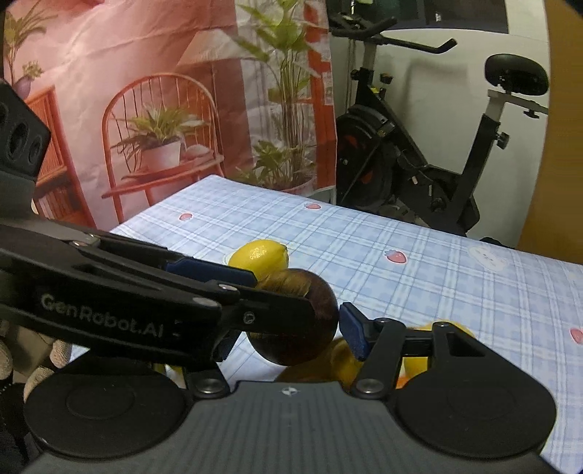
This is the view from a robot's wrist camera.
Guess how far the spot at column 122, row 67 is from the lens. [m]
0.585 meters
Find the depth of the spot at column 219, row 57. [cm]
72.2 centimeters
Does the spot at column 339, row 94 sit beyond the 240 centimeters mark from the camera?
No
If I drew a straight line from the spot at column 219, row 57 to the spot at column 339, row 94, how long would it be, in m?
0.624 meters
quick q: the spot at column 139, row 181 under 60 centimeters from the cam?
No
